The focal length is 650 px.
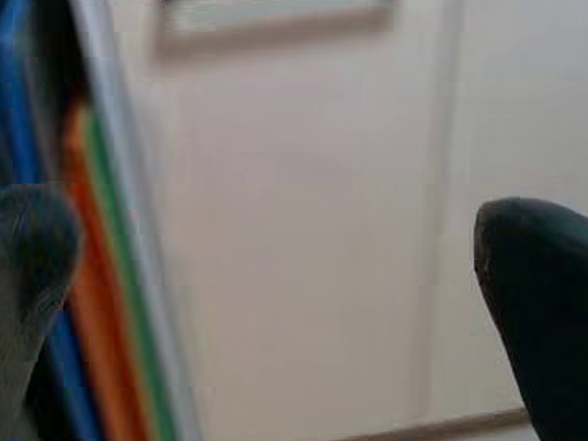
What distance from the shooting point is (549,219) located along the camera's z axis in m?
0.090

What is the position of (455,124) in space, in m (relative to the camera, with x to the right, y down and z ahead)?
(0.154, -0.093, 0.639)

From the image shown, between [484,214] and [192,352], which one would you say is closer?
[484,214]

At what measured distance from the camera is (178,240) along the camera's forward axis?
0.659 meters

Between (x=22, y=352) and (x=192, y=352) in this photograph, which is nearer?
(x=22, y=352)

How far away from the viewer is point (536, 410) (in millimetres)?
92

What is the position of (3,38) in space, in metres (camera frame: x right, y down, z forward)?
(-0.207, -0.129, 0.435)

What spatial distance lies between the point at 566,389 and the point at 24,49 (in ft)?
1.514

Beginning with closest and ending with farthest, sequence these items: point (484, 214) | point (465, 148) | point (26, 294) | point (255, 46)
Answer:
point (26, 294), point (484, 214), point (255, 46), point (465, 148)

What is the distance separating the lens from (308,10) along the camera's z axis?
1.768 feet

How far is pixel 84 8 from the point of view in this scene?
495mm

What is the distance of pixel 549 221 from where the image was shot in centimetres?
9.0

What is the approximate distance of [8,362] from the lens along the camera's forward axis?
80 mm

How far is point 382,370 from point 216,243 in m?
0.300

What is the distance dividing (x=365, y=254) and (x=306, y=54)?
248 mm

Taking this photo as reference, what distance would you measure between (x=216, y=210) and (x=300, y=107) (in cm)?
13.6

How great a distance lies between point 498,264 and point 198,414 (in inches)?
30.68

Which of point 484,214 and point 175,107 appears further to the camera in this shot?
point 175,107

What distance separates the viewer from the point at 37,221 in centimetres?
8.6

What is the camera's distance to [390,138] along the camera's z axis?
63.4 cm

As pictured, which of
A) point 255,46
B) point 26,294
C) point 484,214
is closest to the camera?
point 26,294

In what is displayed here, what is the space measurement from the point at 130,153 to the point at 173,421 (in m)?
0.395

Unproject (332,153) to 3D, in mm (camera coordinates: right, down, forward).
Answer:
(36, -65, 631)
